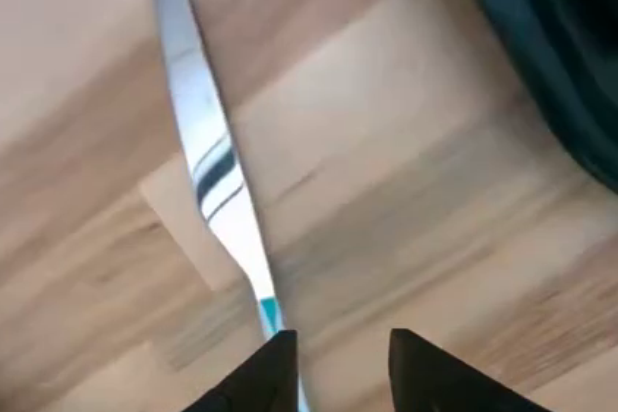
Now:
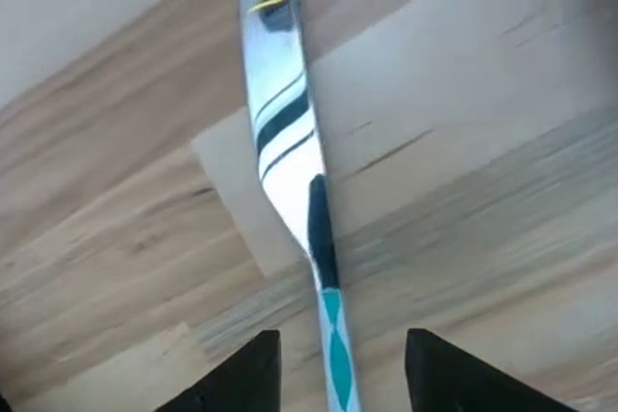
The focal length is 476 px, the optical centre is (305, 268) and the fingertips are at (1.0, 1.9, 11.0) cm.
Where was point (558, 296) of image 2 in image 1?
[456, 282]
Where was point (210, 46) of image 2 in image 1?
[146, 106]
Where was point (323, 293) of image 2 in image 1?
[262, 302]
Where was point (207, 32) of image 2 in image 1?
[142, 95]
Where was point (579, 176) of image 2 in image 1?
[459, 181]
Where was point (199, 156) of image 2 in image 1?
[147, 197]
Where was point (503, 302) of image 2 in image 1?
[412, 293]
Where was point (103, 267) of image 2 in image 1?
[73, 299]
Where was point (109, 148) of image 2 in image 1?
[69, 198]
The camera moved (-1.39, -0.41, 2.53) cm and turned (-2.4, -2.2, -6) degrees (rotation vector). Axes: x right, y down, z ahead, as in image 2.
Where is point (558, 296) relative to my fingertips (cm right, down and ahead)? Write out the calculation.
Same point in image 1: (456, 282)
Lens distortion: small
Without the rotation = (456, 282) rotated by (2.4, 2.2, 6) degrees = (475, 279)
Disparity in x = 475 − 558 = -83 px
Pixels from centre = 475 − 305 = 170 px
Depth = (focal length × move right − pixels from centre × move ahead) / disparity = (476 × (-1.39) − 170 × 2.53) / (-83) = (-661.64 − 430.1) / (-83) = -1091.74 / (-83) = 13.2 cm
Right of the camera = (x − centre x) × depth / focal length = (558 − 305) × 13.2 / 476 = 7.0 cm
Down from the camera = (y − centre y) × depth / focal length = (296 − 268) × 13.2 / 476 = 0.8 cm
From the fingertips = (right, down, depth) − fingertips = (7.0, 0.8, 13.2) − (1.0, 1.9, 11.0) = (6.0, -1.1, 2.2) cm
Is that point where the fingertips would close? no
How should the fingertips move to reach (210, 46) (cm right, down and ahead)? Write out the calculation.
Same point in image 1: (146, 106)
Lens distortion: small
Without the rotation = (146, 106) rotated by (2.4, 2.2, 6) degrees = (183, 70)
Disparity in x = 183 − 210 = -27 px
Pixels from centre = 183 − 305 = -122 px
Depth = (focal length × move right − pixels from centre × move ahead) / disparity = (476 × (-1.39) − (-122) × 2.53) / (-27) = (-661.64 − (-308.66)) / (-27) = -352.98 / (-27) = 13.1 cm
Right of the camera = (x − centre x) × depth / focal length = (210 − 305) × 13.1 / 476 = -2.6 cm
Down from the camera = (y − centre y) × depth / focal length = (46 − 268) × 13.1 / 476 = -6.1 cm
From the fingertips = (right, down, depth) − fingertips = (-2.6, -6.1, 13.1) − (1.0, 1.9, 11.0) = (-3.6, -8.0, 2.1) cm
Is that point where the fingertips would close? no
